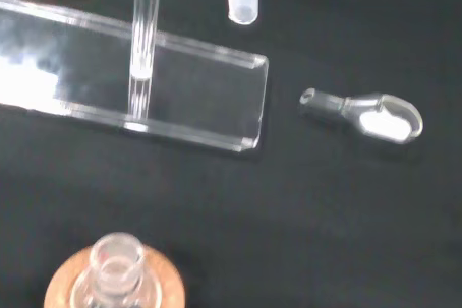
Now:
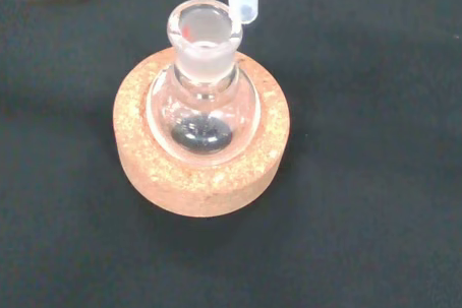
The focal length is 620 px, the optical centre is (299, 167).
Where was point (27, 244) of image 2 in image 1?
out of view
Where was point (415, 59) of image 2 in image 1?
[293, 242]
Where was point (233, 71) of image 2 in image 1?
[138, 280]
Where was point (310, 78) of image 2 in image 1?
[208, 260]
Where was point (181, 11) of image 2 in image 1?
[100, 242]
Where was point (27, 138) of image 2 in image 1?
out of view
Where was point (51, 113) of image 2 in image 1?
out of view
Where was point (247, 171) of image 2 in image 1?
out of view
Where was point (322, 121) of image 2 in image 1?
[215, 296]
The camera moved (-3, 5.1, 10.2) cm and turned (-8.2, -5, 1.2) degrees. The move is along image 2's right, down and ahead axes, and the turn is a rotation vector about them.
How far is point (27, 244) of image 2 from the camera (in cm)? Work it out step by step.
In image 1: out of view, so can't triangulate
Depth by eye ≈ 27.1 cm
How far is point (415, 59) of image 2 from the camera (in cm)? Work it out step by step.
In image 1: (293, 242)
Lens distortion: small
Without the rotation = (293, 242) rotated by (8.2, 5, -1.2) degrees = (348, 152)
Parallax in y = 152 − 59 = 93 px
Pixels from centre = 152 − 167 = -15 px
Depth = (focal length × move down − pixels from centre × move ahead) ÷ parallax = (620 × 5.1 − (-15) × 10.2) ÷ 93 = (3162 − (-153)) ÷ 93 = 3315 ÷ 93 = 35.6 cm
